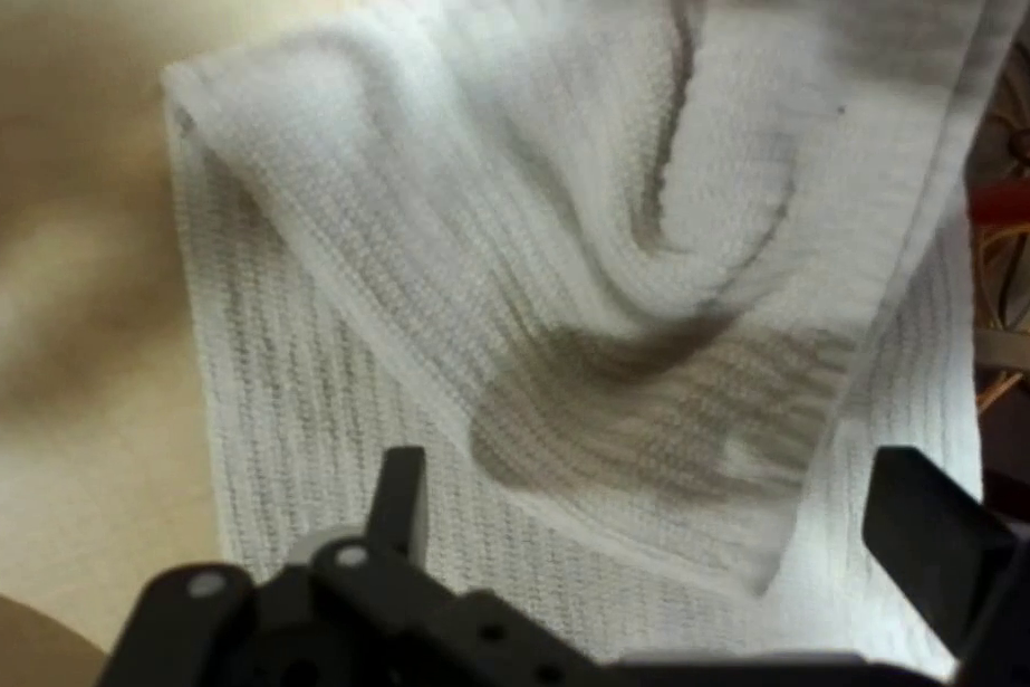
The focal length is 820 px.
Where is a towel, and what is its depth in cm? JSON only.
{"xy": [539, 254], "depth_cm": 19.0}
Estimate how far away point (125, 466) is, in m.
0.204
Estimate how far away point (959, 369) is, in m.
0.237
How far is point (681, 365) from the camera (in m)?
0.192
